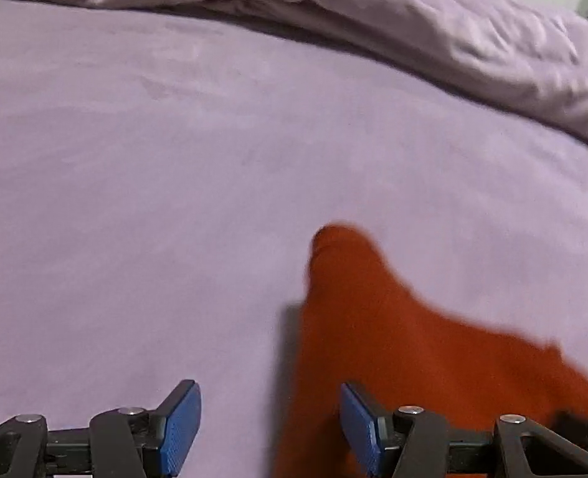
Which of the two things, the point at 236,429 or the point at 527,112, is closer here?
the point at 236,429

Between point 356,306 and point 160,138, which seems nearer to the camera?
point 356,306

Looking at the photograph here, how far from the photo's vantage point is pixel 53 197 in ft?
1.004

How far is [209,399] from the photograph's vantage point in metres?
0.224

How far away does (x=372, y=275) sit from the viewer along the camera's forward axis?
0.214 meters

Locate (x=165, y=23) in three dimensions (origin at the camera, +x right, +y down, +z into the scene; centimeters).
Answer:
(-18.9, -33.2, 63.8)

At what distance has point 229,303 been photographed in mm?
274

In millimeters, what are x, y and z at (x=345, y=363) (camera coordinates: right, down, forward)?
(21, 49, 180)

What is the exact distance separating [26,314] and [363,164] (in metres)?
0.317

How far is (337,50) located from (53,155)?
1.633 ft

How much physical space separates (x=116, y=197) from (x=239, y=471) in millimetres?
213

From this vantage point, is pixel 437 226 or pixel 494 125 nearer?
pixel 437 226

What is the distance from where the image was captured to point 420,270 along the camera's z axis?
0.336m

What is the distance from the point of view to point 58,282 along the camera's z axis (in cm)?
25.3

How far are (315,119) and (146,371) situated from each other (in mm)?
334

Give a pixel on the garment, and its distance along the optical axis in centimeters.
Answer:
(422, 364), 18.8 centimeters

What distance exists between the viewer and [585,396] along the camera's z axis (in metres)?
0.236

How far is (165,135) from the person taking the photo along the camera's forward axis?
0.397 meters
